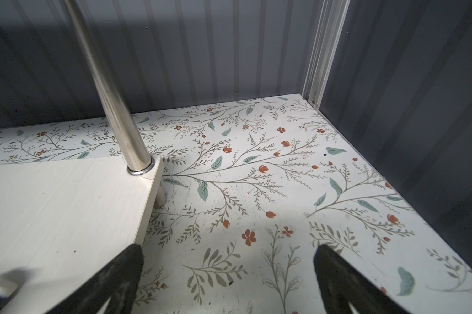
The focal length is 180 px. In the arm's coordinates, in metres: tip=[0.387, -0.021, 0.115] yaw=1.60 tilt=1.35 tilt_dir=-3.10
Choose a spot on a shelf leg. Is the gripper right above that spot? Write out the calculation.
Shelf leg: pixel (113, 109)
Where the gripper would land: (230, 306)
Offset right in the image ≈ -0.098 m
Offset up in the image ≈ 0.102 m
Image right, in the arm's axes = (cos(yaw), sin(yaw)) = (cos(1.60), sin(1.60)) = (-0.029, 1.000)
Image up, in the arm's axes = (-sin(yaw), cos(yaw)) = (-1.000, -0.029)
Move = offset right * image right + offset up * image up = -0.098 * (-0.029, 1.000) + 0.102 * (-1.000, -0.029) = (-0.099, -0.101) m
New position = tip + move = (0.387, -0.021) + (-0.099, -0.101) = (0.288, -0.122) m
Length of the move = sqrt((-0.099)^2 + (-0.101)^2) = 0.141 m
Lined up (within 0.02 m)? 0.141 >= 0.02, so no
